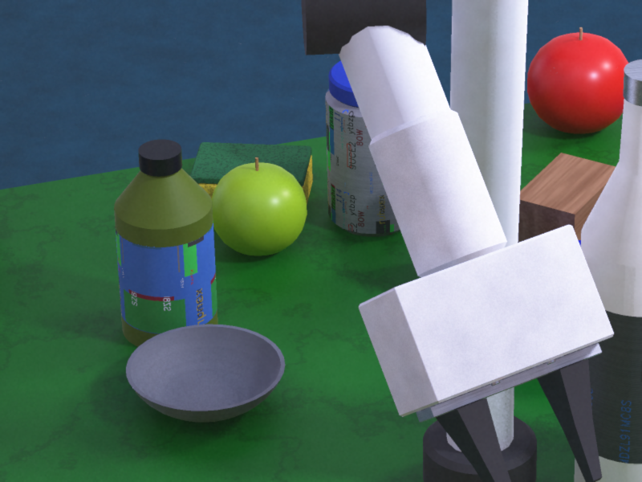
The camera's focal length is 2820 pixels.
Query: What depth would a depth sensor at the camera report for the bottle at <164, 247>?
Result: Around 1.95 m
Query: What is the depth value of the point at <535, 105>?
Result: Around 2.24 m
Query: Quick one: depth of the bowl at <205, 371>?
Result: Around 1.97 m
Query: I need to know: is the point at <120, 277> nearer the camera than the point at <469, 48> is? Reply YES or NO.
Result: NO
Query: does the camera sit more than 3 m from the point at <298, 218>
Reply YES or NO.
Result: NO
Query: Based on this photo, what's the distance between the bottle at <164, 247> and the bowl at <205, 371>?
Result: Around 0.09 m
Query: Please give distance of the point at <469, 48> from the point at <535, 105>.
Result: Around 0.61 m
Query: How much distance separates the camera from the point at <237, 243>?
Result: Around 2.08 m
